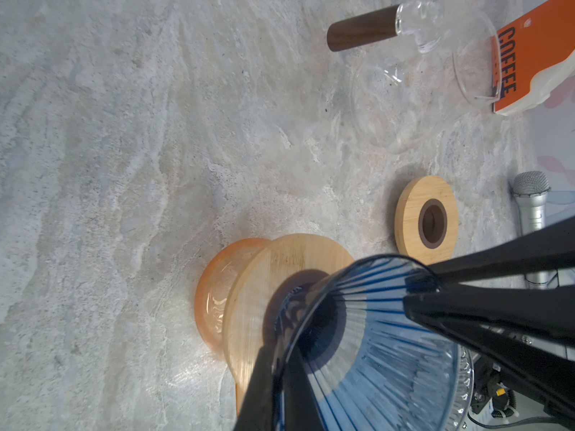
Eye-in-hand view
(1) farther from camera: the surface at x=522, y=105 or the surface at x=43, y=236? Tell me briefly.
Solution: That would be the surface at x=522, y=105.
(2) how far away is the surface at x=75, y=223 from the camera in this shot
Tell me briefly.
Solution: That's 168 millimeters.
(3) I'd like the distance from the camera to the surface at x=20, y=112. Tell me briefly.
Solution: The surface at x=20, y=112 sits about 154 millimeters away.
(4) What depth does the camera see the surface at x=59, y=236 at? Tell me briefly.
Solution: Close to 164 millimeters.
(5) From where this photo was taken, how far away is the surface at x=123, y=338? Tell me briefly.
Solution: It's about 183 millimeters away.
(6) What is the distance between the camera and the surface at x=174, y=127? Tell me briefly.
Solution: It's roughly 200 millimeters from the lens.
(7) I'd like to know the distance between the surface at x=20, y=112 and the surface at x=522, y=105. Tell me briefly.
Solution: I'd say 640 millimeters.
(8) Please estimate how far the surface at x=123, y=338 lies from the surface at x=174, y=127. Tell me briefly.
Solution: Approximately 164 millimeters.
